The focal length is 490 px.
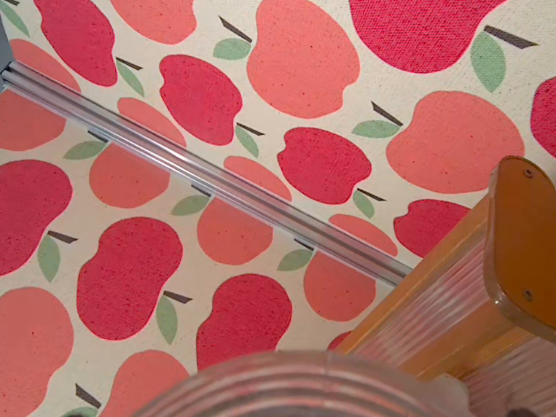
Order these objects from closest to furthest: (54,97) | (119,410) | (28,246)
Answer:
1. (119,410)
2. (28,246)
3. (54,97)

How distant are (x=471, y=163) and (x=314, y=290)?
373 millimetres

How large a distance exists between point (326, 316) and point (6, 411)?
0.484 metres

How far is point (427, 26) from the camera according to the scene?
44.8 centimetres

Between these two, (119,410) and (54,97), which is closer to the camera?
(119,410)

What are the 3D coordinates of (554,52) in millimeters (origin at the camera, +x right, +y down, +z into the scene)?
(241, -128, 409)

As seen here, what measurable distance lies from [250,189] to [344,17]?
1.387ft

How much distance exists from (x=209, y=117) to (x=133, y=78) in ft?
0.444

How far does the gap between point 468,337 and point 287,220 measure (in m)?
0.578

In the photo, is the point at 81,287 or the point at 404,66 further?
the point at 81,287

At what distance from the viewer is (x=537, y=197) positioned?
0.299 m

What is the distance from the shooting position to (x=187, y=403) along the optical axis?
83 mm

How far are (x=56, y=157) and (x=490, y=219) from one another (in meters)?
0.761

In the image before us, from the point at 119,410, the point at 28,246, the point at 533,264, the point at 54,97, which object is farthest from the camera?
the point at 54,97

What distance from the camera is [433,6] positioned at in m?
0.428

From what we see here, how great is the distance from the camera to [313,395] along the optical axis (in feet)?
0.279

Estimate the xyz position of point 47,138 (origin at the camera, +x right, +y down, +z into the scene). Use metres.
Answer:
(-0.399, -0.118, 0.854)

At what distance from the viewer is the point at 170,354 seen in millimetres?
777

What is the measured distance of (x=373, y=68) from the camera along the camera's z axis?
1.712 feet

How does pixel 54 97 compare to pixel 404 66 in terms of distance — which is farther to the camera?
pixel 54 97

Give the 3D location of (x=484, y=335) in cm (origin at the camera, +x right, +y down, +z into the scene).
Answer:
(11.8, 6.6, 28.1)

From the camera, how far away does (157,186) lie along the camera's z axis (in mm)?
863

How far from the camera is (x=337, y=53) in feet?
1.728
